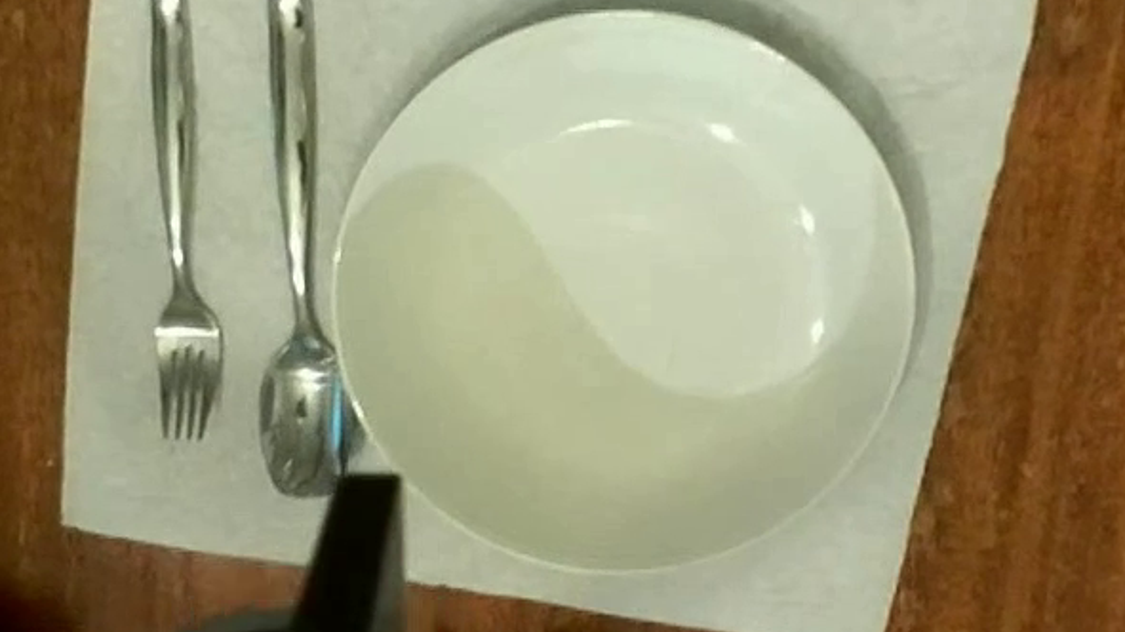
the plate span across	8.5 inches
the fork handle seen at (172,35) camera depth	20.7 inches
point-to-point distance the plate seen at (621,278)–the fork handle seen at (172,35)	7.6 inches
